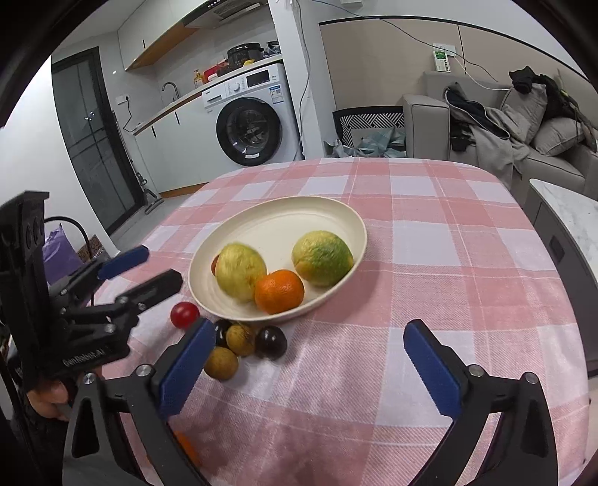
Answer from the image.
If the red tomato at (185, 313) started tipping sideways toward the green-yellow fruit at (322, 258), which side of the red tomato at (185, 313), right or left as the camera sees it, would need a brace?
Right.
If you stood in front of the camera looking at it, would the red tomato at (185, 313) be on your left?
No.
